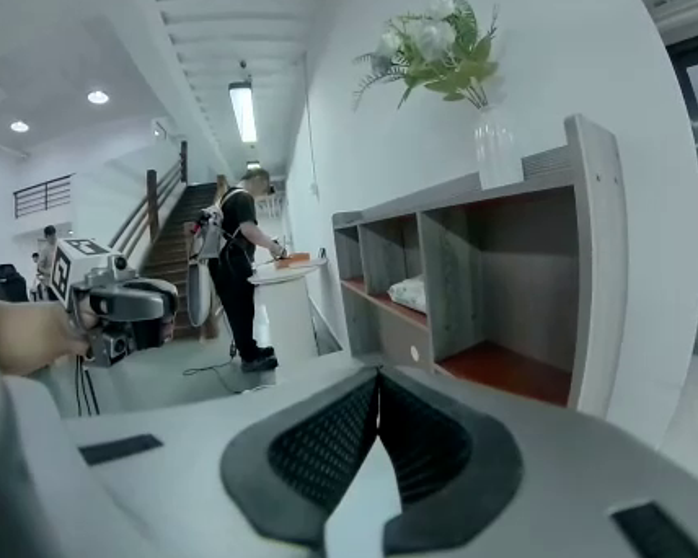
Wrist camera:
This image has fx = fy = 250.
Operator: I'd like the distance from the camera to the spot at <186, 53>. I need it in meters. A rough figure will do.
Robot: That's 1.34 meters.
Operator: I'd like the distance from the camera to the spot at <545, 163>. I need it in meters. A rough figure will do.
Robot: That's 0.25 meters.
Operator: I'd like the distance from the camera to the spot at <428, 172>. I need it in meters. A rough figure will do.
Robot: That's 0.52 meters.
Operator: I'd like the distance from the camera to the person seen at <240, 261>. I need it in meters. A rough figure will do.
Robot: That's 1.63 meters.
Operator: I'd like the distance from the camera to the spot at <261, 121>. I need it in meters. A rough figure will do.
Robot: That's 2.72 meters.
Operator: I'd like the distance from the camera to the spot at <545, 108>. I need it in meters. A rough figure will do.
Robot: That's 0.22 meters.
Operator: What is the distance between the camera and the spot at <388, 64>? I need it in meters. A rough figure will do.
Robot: It's roughly 0.26 meters from the lens.
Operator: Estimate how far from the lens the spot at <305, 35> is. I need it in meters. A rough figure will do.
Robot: About 1.42 meters from the camera.
